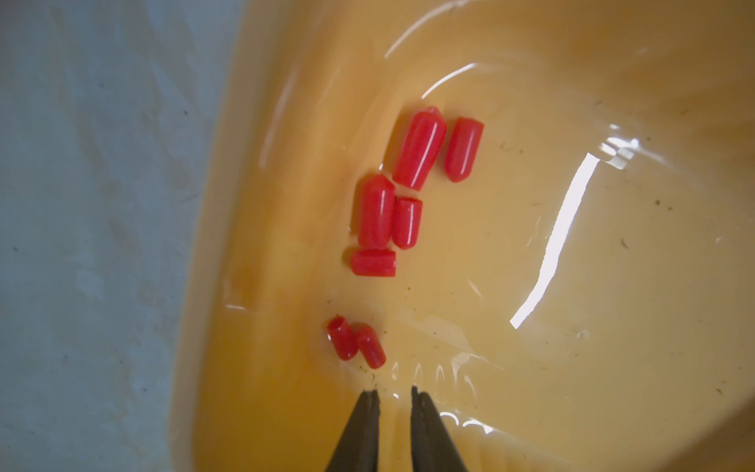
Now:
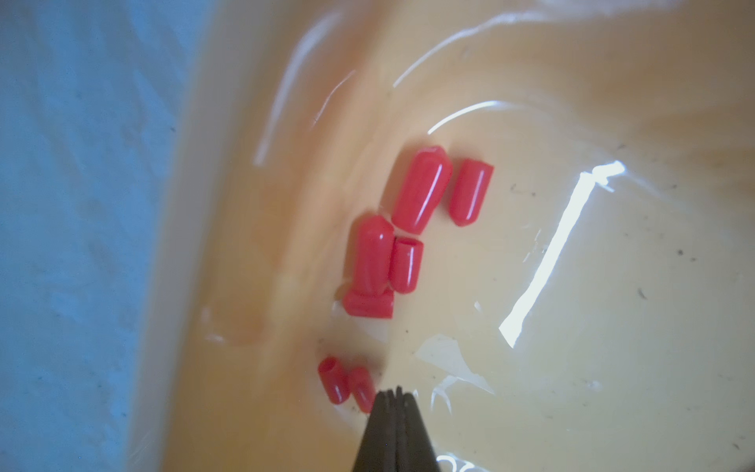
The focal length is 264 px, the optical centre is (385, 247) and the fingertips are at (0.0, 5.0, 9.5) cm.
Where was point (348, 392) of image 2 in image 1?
[356, 349]
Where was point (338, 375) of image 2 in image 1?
[346, 333]
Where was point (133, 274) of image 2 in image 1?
[151, 251]
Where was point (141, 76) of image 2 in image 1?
[156, 65]
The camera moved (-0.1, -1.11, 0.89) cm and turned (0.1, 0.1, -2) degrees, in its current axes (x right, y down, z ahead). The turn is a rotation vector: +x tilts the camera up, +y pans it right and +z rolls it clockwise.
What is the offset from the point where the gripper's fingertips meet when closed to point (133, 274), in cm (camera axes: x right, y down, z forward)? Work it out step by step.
Match in image 1: (151, 251)
Lens distortion: small
Without the rotation = (151, 251) rotated by (-0.1, -0.1, 2) degrees = (150, 243)
Disparity in y = 243 - 274 = -31 px
Pixels from centre = 243 - 247 = -4 px
Depth = (focal length * move down - pixels from centre * move ahead) / disparity = (264 * (-1.11) - (-4) * 0.89) / (-31) = (-293.04 - (-3.56)) / (-31) = -289.48 / (-31) = 9.3 cm
Right of the camera = (x - centre x) * depth / focal length = (133 - 385) * 9.3 / 264 = -8.9 cm
Down from the camera = (y - centre y) * depth / focal length = (274 - 247) * 9.3 / 264 = 1.0 cm
From the fingertips = (right, down, depth) - fingertips = (-8.9, 1.0, 9.3) - (0.0, 5.0, 9.5) = (-8.9, -4.0, -0.2) cm
Would closing now pinch that exact spot? no
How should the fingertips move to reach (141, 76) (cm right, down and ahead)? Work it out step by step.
Match in image 1: (156, 65)
Lens distortion: small
Without the rotation = (156, 65) rotated by (-0.1, -0.1, 2) degrees = (162, 58)
Disparity in x = 162 - 141 = 21 px
Pixels from centre = 162 - 385 = -223 px
Depth = (focal length * move right - pixels from centre * move ahead) / disparity = (264 * (-0.1) - (-223) * 0.89) / 21 = (-26.4 - (-198.47)) / 21 = 172.07 / 21 = 8.2 cm
Right of the camera ≈ -7.6 cm
Down from the camera ≈ -5.0 cm
From the fingertips = (right, down, depth) - fingertips = (-7.6, -5.0, 8.2) - (0.0, 5.0, 9.5) = (-7.6, -10.0, -1.3) cm
Would closing now pinch that exact spot? no
